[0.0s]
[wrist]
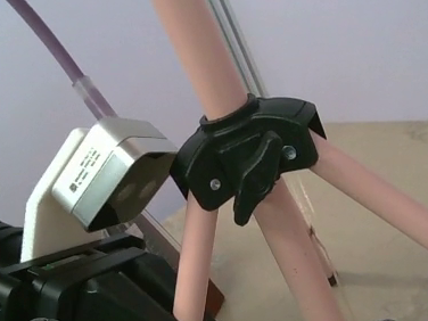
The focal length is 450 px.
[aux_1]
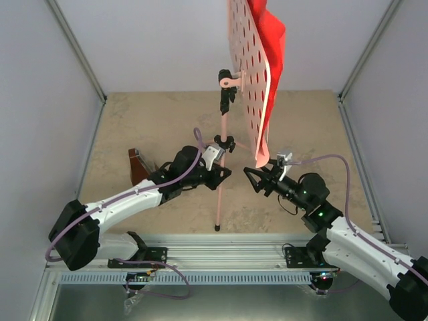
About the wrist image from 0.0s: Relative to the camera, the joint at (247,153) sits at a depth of 17.6 cm.
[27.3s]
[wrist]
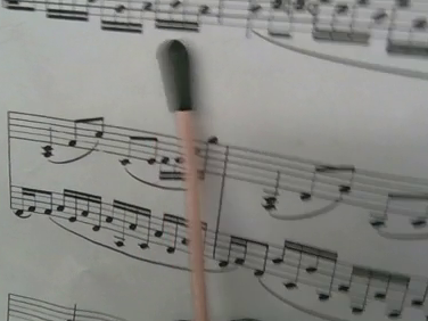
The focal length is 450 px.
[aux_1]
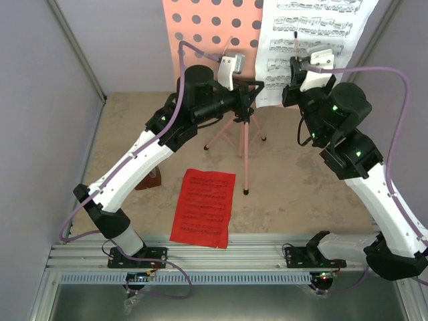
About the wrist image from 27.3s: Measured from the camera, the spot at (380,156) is 7.1 cm away.
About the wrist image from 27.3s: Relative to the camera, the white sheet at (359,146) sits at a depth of 7.2 cm.
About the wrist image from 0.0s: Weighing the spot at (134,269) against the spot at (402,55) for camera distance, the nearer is the spot at (134,269).
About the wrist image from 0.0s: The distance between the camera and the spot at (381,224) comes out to 51.5 cm.
